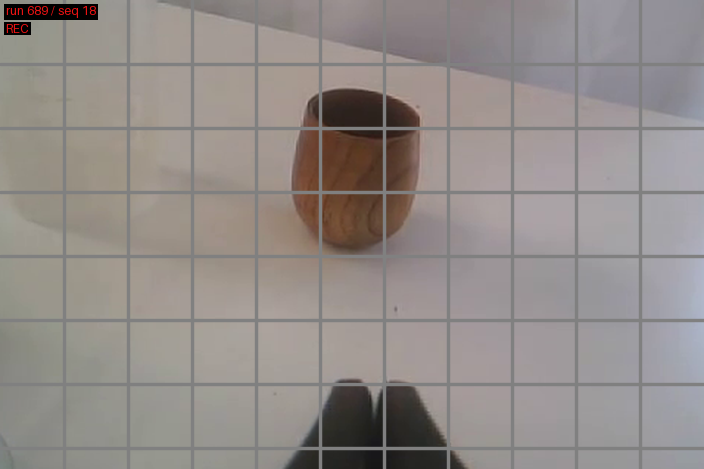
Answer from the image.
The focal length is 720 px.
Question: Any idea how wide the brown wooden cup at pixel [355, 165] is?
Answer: The breadth of the brown wooden cup at pixel [355, 165] is about 7.2 cm.

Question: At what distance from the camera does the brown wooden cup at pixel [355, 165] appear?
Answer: The z-distance from the camera to the brown wooden cup at pixel [355, 165] is 39.6 cm.

